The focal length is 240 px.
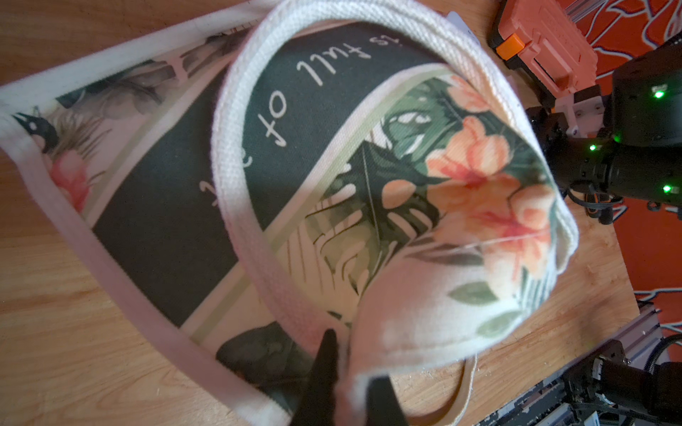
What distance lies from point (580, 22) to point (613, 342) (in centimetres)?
76.5

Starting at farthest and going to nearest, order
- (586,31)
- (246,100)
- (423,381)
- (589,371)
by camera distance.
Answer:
(586,31) > (589,371) > (423,381) > (246,100)

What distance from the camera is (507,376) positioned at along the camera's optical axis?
0.361 m

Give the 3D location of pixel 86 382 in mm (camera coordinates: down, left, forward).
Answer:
(133, 207, 191)

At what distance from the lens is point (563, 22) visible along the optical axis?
0.524 metres

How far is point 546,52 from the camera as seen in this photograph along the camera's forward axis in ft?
1.561

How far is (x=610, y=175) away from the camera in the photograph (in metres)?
0.264

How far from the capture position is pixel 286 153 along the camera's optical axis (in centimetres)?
13.1

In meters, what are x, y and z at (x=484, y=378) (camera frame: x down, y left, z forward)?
(0.233, -0.200, 0.344)

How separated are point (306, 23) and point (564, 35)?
2.211ft

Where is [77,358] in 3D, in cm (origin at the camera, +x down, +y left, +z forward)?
(11.5, 21.4, 19.1)

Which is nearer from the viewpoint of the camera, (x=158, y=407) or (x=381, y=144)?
(x=381, y=144)

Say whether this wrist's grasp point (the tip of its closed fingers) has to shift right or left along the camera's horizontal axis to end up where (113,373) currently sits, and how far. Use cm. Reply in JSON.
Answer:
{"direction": "left", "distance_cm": 19.2}

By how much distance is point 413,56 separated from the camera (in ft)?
0.465

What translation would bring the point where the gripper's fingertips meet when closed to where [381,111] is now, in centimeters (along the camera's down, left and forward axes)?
(-9.9, -2.0, 3.6)

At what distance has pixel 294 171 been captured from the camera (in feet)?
0.429

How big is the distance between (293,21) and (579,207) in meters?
0.673

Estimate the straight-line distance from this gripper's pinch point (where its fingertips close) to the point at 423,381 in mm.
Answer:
281

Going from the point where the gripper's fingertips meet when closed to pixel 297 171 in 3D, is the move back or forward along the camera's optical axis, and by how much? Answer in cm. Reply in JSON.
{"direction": "forward", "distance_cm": 3.6}

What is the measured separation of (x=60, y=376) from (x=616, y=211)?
1.028m

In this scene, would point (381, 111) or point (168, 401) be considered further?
point (168, 401)

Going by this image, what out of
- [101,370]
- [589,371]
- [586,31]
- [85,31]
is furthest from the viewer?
[586,31]

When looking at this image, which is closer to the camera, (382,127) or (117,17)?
(382,127)

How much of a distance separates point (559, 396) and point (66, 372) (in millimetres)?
644

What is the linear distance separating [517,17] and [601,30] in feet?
1.279

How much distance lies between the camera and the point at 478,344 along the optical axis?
0.076 m

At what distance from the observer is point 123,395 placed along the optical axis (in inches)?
7.79
